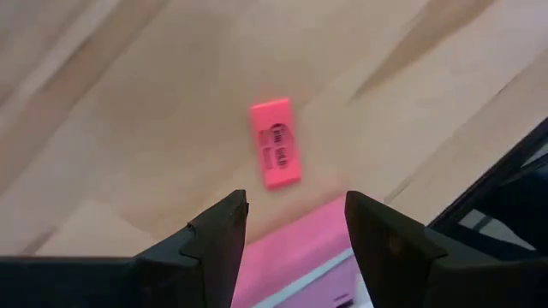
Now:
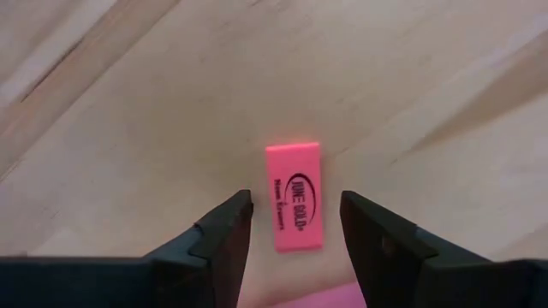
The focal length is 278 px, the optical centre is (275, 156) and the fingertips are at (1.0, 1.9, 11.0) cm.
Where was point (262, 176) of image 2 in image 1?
[248, 130]
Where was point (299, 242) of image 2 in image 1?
[283, 178]
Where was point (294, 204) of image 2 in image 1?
[276, 148]
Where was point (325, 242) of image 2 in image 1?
[303, 175]
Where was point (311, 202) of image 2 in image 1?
[289, 144]
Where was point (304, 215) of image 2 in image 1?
[284, 155]
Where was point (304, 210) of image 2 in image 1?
[284, 151]
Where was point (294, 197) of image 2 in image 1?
[275, 142]
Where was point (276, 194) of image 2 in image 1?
[261, 142]
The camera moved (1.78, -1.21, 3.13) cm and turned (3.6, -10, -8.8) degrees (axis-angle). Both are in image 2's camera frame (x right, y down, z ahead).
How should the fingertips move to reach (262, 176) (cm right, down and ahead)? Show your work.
In image 1: (248, 130)
Lens distortion: small
Without the rotation = (248, 130) rotated by (-3.6, 10, 8.8) degrees = (299, 147)
Disparity in x = 299 - 262 = 37 px
Pixels from centre = 299 - 275 = 24 px
Depth = (focal length * move right - pixels from centre * move ahead) / disparity = (278 * 1.78 - 24 * 3.13) / 37 = (494.84 - 75.12) / 37 = 419.72 / 37 = 11.3 cm
Right of the camera = (x - centre x) * depth / focal length = (262 - 275) * 11.3 / 278 = -0.5 cm
Down from the camera = (y - centre y) * depth / focal length = (176 - 156) * 11.3 / 278 = 0.8 cm
Offset = (right, down, depth) - fingertips = (-0.5, 0.8, 11.3) - (1.0, 1.9, 11.0) = (-1.5, -1.1, 0.3) cm
Between the fingers? maybe
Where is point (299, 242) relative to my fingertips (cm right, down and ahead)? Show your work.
In image 1: (283, 178)
Lens distortion: small
Without the rotation = (283, 178) rotated by (-3.6, 10, 8.8) degrees = (327, 201)
Disparity in y = 201 - 242 = -41 px
Pixels from centre = 201 - 156 = 45 px
Depth = (focal length * move down - pixels from centre * move ahead) / disparity = (278 * (-1.21) - 45 * 3.13) / (-41) = (-336.38 - 140.85) / (-41) = -477.23 / (-41) = 11.6 cm
Right of the camera = (x - centre x) * depth / focal length = (299 - 275) * 11.6 / 278 = 1.0 cm
Down from the camera = (y - centre y) * depth / focal length = (242 - 156) * 11.6 / 278 = 3.6 cm
Offset = (right, down, depth) - fingertips = (1.0, 3.6, 11.6) - (1.0, 1.9, 11.0) = (0.0, 1.7, 0.6) cm
Between the fingers? no
